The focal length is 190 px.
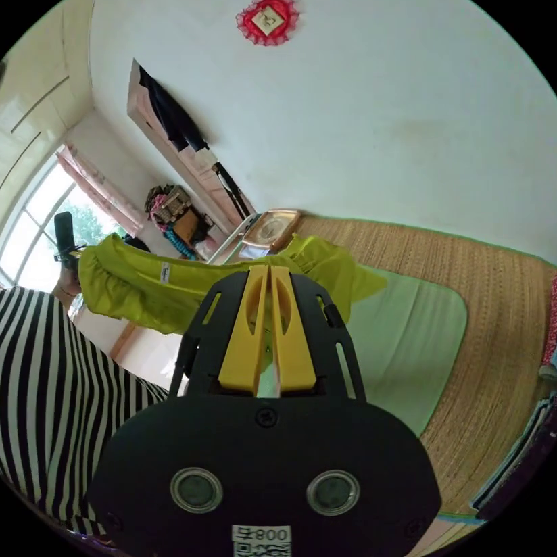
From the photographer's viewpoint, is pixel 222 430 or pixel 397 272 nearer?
pixel 222 430

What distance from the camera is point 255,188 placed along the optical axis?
1361 mm

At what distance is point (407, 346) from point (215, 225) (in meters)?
2.725

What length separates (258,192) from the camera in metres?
1.393

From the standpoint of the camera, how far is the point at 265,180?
121.6 centimetres

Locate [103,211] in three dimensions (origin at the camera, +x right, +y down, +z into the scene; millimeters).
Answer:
(-2916, -1109, 2225)

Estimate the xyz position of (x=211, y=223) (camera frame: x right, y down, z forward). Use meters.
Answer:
(-0.998, -0.827, 2.677)

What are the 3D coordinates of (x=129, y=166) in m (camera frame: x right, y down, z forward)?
(-2.495, -1.876, 2.249)

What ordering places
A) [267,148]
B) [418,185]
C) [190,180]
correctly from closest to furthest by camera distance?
[418,185] → [267,148] → [190,180]

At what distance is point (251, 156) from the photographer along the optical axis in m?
1.066

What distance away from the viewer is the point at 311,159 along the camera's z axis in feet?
2.784

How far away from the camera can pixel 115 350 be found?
110.61 inches

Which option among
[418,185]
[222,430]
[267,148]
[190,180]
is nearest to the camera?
[222,430]

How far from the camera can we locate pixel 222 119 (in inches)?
34.53

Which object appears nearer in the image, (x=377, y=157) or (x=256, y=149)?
(x=377, y=157)

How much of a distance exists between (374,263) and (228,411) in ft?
3.053

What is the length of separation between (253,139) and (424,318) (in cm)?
122.6

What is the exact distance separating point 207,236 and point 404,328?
9.014 ft

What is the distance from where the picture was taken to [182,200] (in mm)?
2327

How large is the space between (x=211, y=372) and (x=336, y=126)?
90.1 cm

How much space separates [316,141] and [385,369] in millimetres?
986

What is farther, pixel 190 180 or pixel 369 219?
pixel 190 180

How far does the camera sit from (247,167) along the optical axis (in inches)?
47.01
